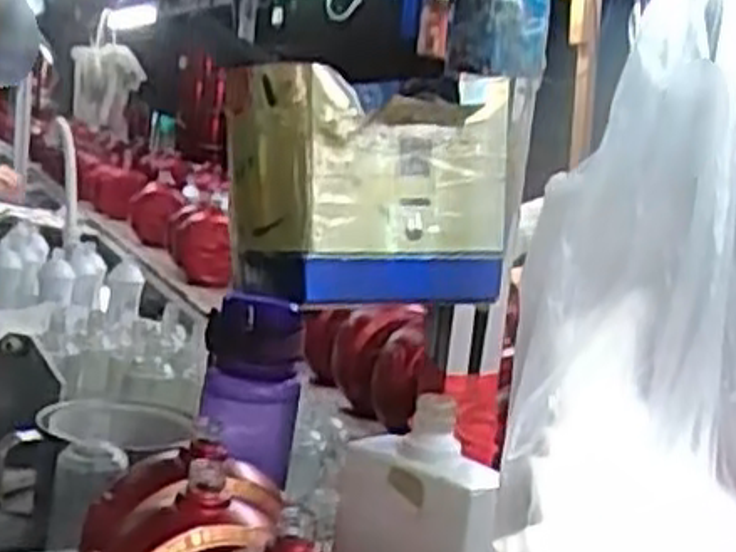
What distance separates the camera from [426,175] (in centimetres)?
67.0

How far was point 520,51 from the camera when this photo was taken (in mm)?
748

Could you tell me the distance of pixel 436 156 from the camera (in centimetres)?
67.1

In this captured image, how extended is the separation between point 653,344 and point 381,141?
8.83 inches

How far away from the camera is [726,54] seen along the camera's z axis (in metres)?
0.485

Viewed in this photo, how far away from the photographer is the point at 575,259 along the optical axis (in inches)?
19.94

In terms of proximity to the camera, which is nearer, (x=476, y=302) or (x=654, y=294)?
(x=654, y=294)

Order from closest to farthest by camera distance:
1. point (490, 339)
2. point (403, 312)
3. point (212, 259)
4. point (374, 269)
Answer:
point (374, 269) < point (490, 339) < point (403, 312) < point (212, 259)

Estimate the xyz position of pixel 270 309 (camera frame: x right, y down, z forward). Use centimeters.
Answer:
(-7.4, 2.6, 84.9)

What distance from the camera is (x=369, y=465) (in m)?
0.693

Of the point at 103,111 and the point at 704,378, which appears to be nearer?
the point at 704,378

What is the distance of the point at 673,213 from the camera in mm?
487

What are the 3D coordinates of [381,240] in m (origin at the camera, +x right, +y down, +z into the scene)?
(0.008, -0.021, 0.659)

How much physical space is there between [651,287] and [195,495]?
0.987 ft

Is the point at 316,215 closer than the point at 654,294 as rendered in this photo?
No

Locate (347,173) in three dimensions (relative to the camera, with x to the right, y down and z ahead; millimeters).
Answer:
(-11, -59, 641)

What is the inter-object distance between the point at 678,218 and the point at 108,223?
2559 millimetres

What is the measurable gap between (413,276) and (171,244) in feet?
5.128

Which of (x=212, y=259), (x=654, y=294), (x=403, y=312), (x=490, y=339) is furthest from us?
(x=212, y=259)

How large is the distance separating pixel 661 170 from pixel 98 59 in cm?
192.2

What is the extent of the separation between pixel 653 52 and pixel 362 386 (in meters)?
0.863

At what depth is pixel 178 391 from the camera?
117.4 centimetres

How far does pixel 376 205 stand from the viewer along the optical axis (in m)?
0.645
